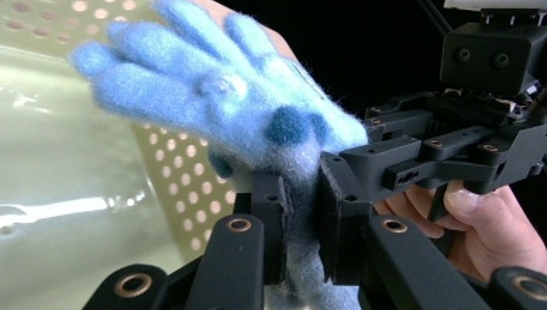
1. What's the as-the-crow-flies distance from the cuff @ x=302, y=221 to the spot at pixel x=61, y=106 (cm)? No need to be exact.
Approximately 22 centimetres.
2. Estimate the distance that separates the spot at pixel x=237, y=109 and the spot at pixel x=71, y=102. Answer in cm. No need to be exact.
Approximately 20 centimetres.
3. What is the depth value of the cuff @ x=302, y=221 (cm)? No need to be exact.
Approximately 9 centimetres.
